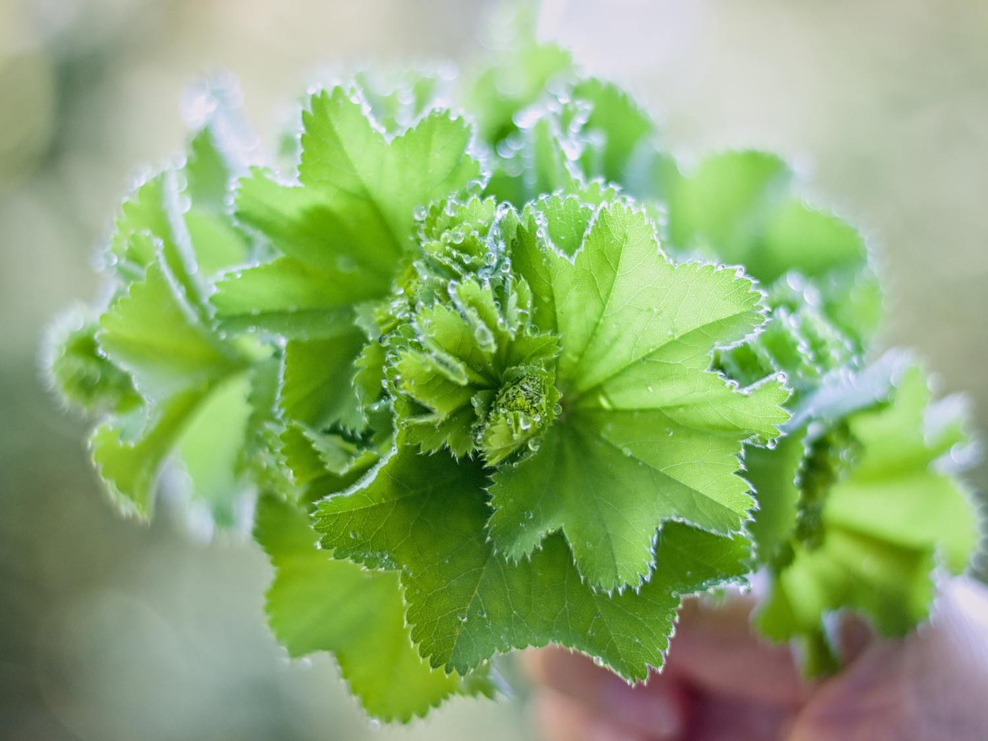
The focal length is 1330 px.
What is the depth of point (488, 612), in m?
0.19
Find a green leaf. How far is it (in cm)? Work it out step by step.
Position in the image: (496, 588)
Opposite edges: (318, 520), (674, 618)
Apparent span = sqrt((674 - 318)^2 + (618 - 520)^2) = 369 px
Physical span ≈ 5.2 cm
Distance from the camera = focal length * physical span / apparent span = 1330 * 5.2 / 369 = 18.7 cm
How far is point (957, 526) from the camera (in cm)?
24.5
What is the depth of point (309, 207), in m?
0.20
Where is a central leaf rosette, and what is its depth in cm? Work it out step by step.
Position in the image: (582, 379)
Opposite edges: (431, 213), (730, 533)
Apparent span = sqrt((730 - 431)^2 + (533 - 213)^2) = 438 px
Physical span ≈ 6.1 cm
Distance from the camera = focal length * physical span / apparent span = 1330 * 6.1 / 438 = 18.5 cm
